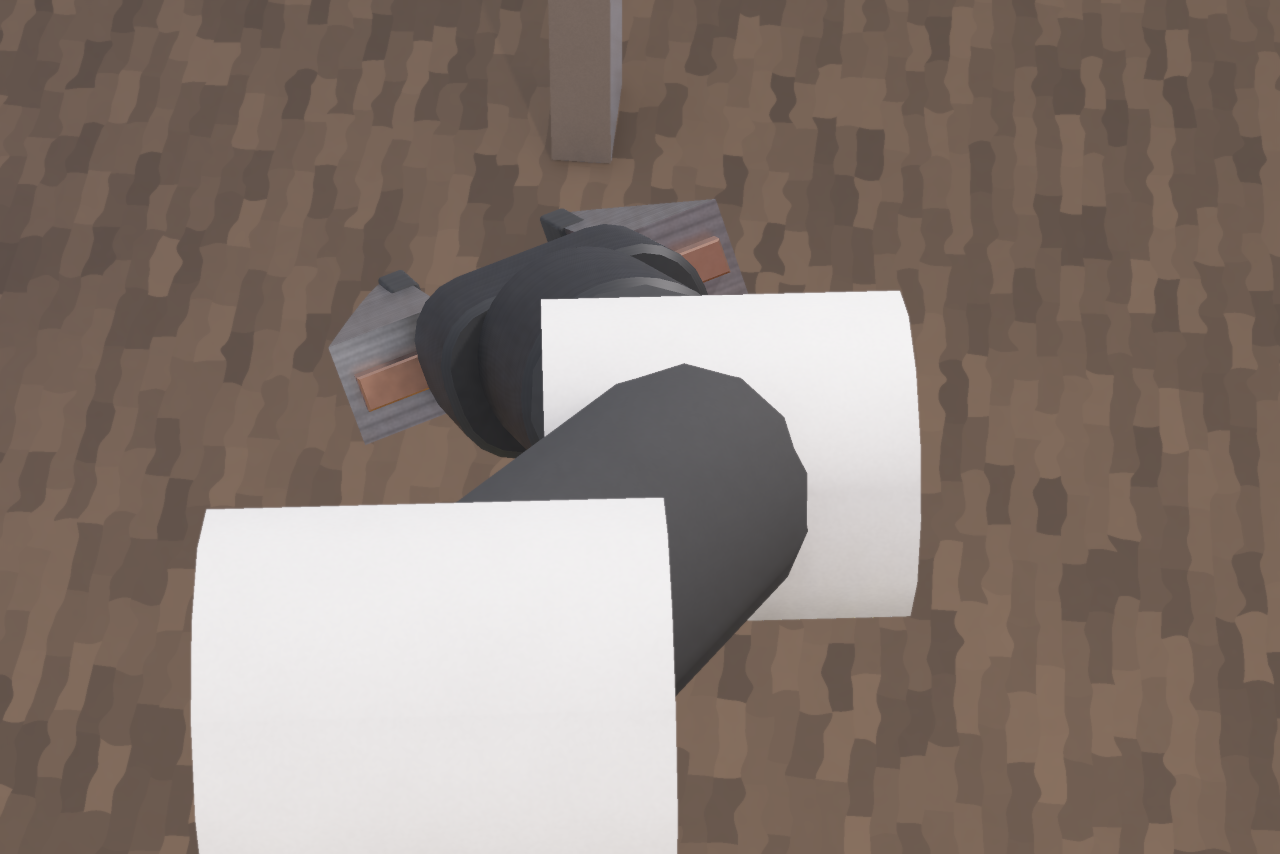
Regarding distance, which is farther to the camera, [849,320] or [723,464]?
[849,320]

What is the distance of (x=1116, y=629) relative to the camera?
2.181 metres

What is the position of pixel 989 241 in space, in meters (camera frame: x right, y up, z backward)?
(0.274, 0.146, -2.448)

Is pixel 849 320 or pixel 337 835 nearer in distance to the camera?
pixel 337 835

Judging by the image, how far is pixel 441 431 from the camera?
7.570 ft

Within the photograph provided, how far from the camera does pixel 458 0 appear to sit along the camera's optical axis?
2647 mm

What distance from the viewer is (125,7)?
8.659 feet

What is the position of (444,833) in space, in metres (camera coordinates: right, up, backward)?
(-0.025, -0.053, -0.406)

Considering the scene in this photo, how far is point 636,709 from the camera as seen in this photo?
40.3 cm

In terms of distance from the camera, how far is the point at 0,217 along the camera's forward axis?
96.94 inches

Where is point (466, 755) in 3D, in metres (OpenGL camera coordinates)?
(-0.022, -0.042, -0.403)

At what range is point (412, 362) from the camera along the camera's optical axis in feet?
2.328

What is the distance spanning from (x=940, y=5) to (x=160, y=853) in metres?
1.043

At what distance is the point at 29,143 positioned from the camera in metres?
2.522

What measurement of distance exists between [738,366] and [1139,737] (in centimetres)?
164.2

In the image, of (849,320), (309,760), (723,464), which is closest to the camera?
(309,760)

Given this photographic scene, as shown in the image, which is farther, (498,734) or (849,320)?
(849,320)

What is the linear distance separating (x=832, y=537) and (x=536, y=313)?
0.121 metres

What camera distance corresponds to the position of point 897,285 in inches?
95.05

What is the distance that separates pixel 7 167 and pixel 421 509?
2.143 m

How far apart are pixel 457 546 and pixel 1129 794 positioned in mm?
1723

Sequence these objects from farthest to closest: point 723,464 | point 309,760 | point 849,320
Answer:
1. point 849,320
2. point 723,464
3. point 309,760

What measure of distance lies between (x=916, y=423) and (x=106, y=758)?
1649 mm
